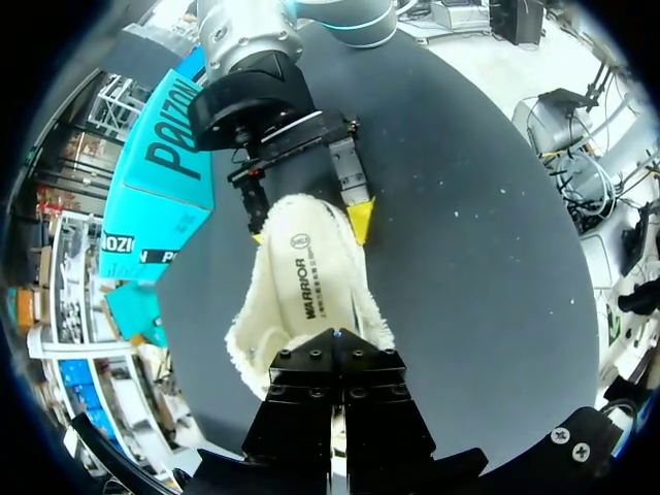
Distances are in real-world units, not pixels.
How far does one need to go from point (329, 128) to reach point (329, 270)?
108mm

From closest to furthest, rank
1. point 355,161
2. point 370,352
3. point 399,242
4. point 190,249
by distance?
point 370,352
point 355,161
point 399,242
point 190,249

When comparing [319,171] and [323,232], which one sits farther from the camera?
[319,171]

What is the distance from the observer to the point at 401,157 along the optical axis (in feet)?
0.598

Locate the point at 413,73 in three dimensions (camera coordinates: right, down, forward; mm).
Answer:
(94, -215, 183)

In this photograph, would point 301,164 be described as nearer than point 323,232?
No

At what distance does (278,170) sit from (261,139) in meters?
0.086

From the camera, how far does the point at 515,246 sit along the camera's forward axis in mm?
135

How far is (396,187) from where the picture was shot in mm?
182

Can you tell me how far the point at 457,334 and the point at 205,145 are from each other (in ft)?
0.781

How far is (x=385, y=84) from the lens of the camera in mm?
196

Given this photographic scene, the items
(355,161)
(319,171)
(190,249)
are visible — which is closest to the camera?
(355,161)

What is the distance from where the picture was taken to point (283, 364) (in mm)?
74

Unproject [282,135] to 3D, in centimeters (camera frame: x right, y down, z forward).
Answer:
(-4.1, -9.1, 14.9)

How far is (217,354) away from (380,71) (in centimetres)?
44.2

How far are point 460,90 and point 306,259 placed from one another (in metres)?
0.244

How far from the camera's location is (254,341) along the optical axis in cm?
12.3

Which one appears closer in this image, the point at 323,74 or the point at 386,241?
the point at 386,241

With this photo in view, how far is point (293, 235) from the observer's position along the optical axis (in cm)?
17.3

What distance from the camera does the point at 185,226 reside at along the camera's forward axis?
0.921ft

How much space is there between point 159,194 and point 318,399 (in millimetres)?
287

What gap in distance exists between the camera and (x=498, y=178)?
0.144m

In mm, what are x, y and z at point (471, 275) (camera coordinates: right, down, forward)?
(110, 18, 150)
